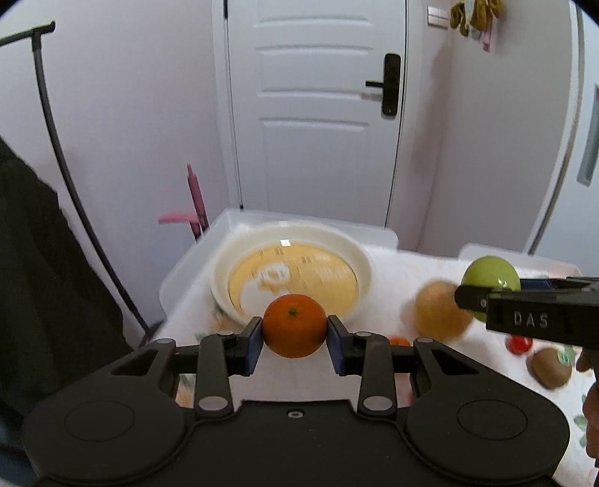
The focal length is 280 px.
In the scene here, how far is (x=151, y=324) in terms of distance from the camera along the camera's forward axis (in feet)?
3.09

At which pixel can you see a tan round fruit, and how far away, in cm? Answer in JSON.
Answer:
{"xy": [440, 313], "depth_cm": 24.9}

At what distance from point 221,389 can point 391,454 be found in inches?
1.81

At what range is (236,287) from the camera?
0.34 metres

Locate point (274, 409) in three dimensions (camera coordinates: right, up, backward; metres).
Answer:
(-0.005, -0.036, -0.060)

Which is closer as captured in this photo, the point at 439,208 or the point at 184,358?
the point at 184,358

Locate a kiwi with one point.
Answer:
[550,367]

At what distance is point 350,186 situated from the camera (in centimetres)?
125.7

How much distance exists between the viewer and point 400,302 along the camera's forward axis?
1.083 feet

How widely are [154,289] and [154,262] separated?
4.08 inches

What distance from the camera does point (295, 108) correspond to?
3.560ft

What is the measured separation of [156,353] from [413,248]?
4.800 feet

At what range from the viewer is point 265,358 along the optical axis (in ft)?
0.90

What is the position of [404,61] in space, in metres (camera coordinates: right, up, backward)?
(0.429, 0.785, -0.839)

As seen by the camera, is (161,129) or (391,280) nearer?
(391,280)

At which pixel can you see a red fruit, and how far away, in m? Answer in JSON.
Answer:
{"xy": [519, 344], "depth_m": 0.244}

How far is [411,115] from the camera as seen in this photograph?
3.198 ft

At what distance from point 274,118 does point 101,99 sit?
773 millimetres

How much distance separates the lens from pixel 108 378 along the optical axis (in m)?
0.06

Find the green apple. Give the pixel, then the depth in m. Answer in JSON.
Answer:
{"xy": [487, 272], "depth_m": 0.174}

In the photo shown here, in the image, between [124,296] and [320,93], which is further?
[320,93]

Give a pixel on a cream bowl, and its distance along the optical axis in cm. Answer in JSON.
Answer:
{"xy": [352, 255], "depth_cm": 37.0}
